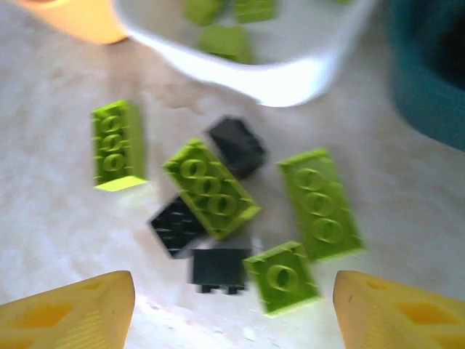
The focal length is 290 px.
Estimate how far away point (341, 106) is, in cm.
19.0
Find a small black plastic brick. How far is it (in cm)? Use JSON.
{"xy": [244, 154], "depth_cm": 16.9}
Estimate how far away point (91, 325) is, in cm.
6.7
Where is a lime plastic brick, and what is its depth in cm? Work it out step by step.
Position in the image: (325, 221)
Edges: (300, 154), (337, 255)
Span in pixels = √((337 - 300)² + (255 - 154)²) = 108 px
True span ≈ 6.2 cm
Distance from the camera = focal length · true span / span in pixels = 290 · 6.2 / 108 = 16.6 cm
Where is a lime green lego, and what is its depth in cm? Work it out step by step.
Position in the image: (118, 142)
Edges: (114, 103), (121, 189)
Span in pixels = √((121 - 114)² + (189 - 103)²) = 86 px
True span ≈ 6.7 cm
Distance from the camera = focal length · true span / span in pixels = 290 · 6.7 / 86 = 22.6 cm
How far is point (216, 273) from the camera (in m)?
0.157
